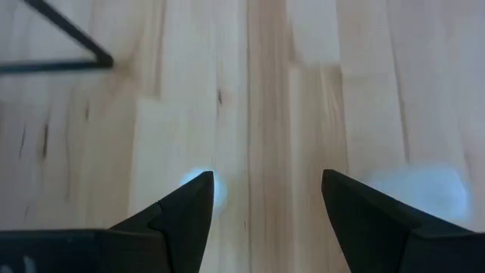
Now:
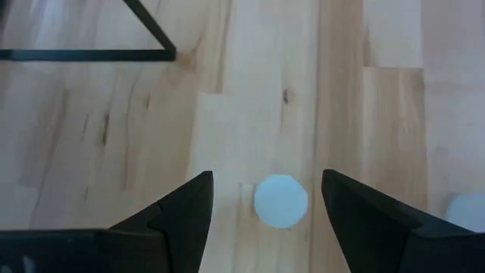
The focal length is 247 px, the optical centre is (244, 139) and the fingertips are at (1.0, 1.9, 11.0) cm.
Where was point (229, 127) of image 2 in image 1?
[169, 131]
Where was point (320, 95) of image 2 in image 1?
[251, 93]
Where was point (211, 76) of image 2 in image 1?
[149, 81]
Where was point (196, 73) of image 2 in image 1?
[135, 79]
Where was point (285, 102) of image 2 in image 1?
[220, 103]
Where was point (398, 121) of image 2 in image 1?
[322, 114]
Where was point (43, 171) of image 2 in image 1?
out of view
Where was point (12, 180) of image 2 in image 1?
out of view
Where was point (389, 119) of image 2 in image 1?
[313, 112]
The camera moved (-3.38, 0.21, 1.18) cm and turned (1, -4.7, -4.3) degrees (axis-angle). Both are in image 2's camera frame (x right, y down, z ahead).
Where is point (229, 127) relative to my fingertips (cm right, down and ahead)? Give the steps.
Same point in image 1: (169, 131)
Lens distortion: small
With the camera's turn undone = (169, 131) rotated by (-1, 4.7, 4.3) degrees = (191, 131)
Disparity in x = 191 - 229 = -38 px
Pixels from centre = 191 - 244 = -53 px
Depth = (focal length * move right - pixels from centre * move ahead) / disparity = (247 * (-3.38) - (-53) * 1.18) / (-38) = (-834.86 - (-62.54)) / (-38) = -772.32 / (-38) = 20.3 cm
Right of the camera = (x - centre x) * depth / focal length = (229 - 244) * 20.3 / 247 = -1.2 cm
Down from the camera = (y - centre y) * depth / focal length = (127 - 139) * 20.3 / 247 = -1.0 cm
From the fingertips = (right, down, depth) - fingertips = (-1.2, -1.0, 20.3) - (1.0, 1.9, 11.0) = (-2.2, -2.9, 9.3) cm
Between the fingers? no
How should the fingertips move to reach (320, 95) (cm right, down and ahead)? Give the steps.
Same point in image 1: (251, 93)
Lens distortion: small
With the camera's turn undone = (251, 93) rotated by (-1, 4.7, 4.3) degrees = (275, 99)
Disparity in x = 275 - 320 = -45 px
Pixels from centre = 275 - 244 = 31 px
Depth = (focal length * move right - pixels from centre * move ahead) / disparity = (247 * (-3.38) - 31 * 1.18) / (-45) = (-834.86 - 36.58) / (-45) = -871.44 / (-45) = 19.4 cm
Right of the camera = (x - centre x) * depth / focal length = (320 - 244) * 19.4 / 247 = 6.0 cm
Down from the camera = (y - centre y) * depth / focal length = (95 - 139) * 19.4 / 247 = -3.5 cm
From the fingertips = (right, down, depth) - fingertips = (6.0, -3.5, 19.4) - (1.0, 1.9, 11.0) = (5.0, -5.4, 8.4) cm
Between the fingers? no
